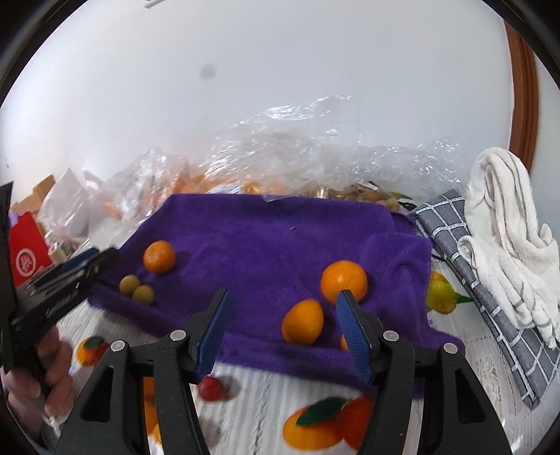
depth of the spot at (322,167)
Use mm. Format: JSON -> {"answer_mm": 293}
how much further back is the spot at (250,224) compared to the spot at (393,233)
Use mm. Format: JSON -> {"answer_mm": 95}
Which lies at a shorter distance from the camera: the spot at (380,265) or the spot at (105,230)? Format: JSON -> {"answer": "spot at (380,265)"}
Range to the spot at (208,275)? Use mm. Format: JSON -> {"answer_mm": 230}
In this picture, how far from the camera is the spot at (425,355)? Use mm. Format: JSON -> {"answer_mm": 60}
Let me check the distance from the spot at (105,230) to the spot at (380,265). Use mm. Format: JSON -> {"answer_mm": 482}
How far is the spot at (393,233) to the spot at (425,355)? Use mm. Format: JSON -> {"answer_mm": 164}
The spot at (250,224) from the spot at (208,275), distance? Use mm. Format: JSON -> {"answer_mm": 100}
